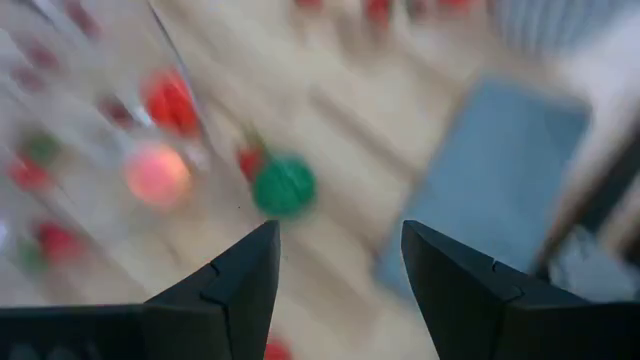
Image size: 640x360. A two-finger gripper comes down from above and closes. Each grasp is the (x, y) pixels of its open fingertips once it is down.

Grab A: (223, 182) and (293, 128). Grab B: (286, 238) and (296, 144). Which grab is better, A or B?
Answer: B

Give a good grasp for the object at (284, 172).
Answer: [[252, 218], [317, 163]]

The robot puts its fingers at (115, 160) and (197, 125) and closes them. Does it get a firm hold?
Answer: No

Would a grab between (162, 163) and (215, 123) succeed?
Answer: No

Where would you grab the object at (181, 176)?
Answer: [[152, 212], [183, 141]]

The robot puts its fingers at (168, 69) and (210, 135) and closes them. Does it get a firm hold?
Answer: Yes

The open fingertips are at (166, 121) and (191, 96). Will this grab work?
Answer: No

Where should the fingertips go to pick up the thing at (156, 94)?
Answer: [[155, 134], [202, 84]]

